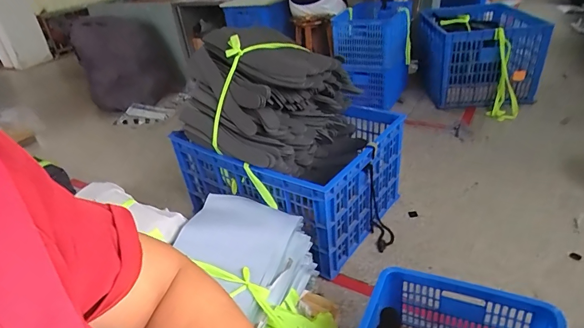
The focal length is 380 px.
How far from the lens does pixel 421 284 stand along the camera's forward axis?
995mm

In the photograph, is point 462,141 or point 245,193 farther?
point 462,141

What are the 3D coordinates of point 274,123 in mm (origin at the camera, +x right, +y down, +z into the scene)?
(-57, -136, 1258)

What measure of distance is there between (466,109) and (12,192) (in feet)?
8.184

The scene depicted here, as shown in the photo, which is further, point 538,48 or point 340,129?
point 538,48

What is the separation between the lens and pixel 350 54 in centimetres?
245.0

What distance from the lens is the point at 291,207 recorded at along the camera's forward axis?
132.9cm

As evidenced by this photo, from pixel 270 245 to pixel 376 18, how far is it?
1.712 metres

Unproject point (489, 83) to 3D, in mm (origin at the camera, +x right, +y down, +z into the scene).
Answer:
(1229, -504, 2357)

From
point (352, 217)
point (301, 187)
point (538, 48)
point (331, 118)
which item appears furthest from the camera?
point (538, 48)

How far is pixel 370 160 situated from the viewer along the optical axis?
137.4 cm

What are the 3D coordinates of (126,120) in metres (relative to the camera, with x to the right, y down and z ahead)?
(-1.191, -0.315, 2.711)

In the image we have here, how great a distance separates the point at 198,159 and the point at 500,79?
181.4 centimetres

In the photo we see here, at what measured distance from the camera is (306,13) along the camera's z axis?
7.987 ft

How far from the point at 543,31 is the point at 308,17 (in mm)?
1373

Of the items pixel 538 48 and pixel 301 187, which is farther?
pixel 538 48

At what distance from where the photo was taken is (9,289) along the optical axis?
0.181m

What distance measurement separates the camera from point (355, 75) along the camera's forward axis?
2.488 metres

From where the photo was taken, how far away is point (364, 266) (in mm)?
1412

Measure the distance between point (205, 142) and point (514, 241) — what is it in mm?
1290

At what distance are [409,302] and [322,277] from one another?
40.7 centimetres

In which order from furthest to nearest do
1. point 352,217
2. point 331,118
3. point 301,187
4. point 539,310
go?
point 331,118, point 352,217, point 301,187, point 539,310

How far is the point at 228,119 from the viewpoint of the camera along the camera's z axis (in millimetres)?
1340
